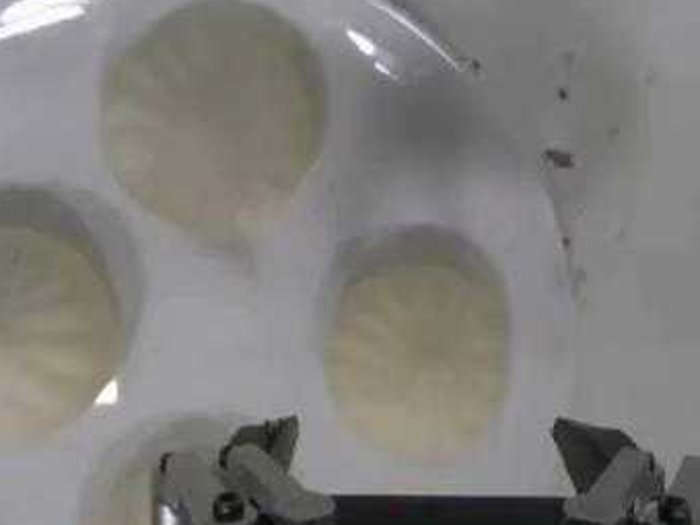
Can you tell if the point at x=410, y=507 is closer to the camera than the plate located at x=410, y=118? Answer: Yep.
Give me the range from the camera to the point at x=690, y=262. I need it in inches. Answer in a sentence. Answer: The camera's distance to the point at x=690, y=262 comes out to 13.1 inches.
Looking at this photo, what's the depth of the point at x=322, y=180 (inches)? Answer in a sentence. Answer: The z-distance from the camera to the point at x=322, y=180 is 11.5 inches.
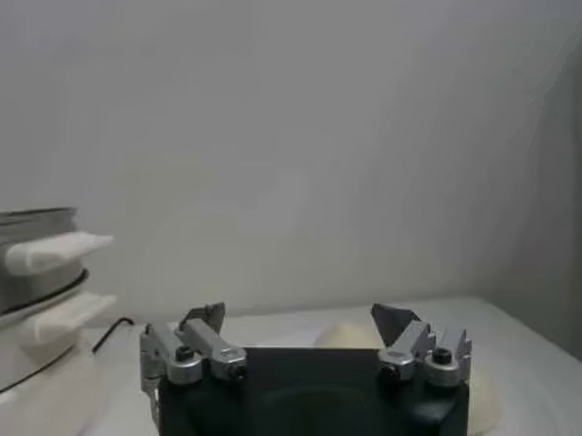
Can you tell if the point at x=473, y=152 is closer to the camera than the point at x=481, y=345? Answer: Nope.
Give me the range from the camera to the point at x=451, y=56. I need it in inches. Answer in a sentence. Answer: The camera's distance to the point at x=451, y=56 comes out to 23.5 inches.
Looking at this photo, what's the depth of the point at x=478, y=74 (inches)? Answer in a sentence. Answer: The z-distance from the camera to the point at x=478, y=74 is 23.8 inches.
